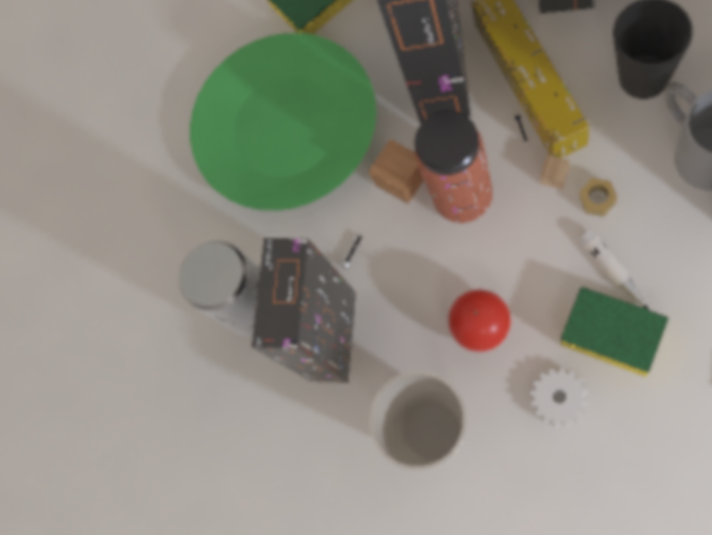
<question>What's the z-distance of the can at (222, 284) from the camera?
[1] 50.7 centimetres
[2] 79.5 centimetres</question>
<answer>[2] 79.5 centimetres</answer>
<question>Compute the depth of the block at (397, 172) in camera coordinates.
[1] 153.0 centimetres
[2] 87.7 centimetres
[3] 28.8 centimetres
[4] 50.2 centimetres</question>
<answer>[2] 87.7 centimetres</answer>
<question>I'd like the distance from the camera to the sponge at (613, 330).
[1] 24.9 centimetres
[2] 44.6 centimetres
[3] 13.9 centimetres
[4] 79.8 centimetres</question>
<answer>[4] 79.8 centimetres</answer>
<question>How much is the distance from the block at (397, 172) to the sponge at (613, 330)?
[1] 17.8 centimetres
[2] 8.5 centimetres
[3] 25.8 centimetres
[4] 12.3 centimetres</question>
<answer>[3] 25.8 centimetres</answer>
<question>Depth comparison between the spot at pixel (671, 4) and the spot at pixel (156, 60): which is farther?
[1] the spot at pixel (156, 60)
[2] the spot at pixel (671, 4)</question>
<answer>[1] the spot at pixel (156, 60)</answer>
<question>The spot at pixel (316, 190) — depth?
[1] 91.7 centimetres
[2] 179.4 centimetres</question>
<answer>[1] 91.7 centimetres</answer>
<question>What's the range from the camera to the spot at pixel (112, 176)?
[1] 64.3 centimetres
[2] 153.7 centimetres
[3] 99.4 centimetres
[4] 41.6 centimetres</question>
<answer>[3] 99.4 centimetres</answer>
